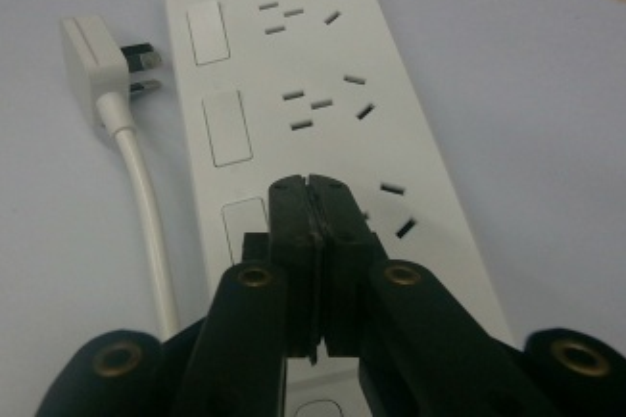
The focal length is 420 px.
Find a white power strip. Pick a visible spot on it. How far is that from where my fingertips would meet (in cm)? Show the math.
Where the fingertips would meet: at (301, 210), depth ~ 11.2 cm
White power strip: at (300, 106), depth ~ 15.2 cm
Ahead = object depth - fingertip depth = 15.2 - 11.2 = 4.0 cm
Right of the fingertips ~ 0.3 cm
Down from the fingertips ~ -3.5 cm
Total distance = sqrt(ahead**2 + right**2 + down**2) = sqrt(4.0**2 + 0.3**2 + (-3.5)**2) = 5.3 cm
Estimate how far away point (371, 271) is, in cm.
7.2
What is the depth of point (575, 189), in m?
0.15
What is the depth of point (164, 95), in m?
0.19
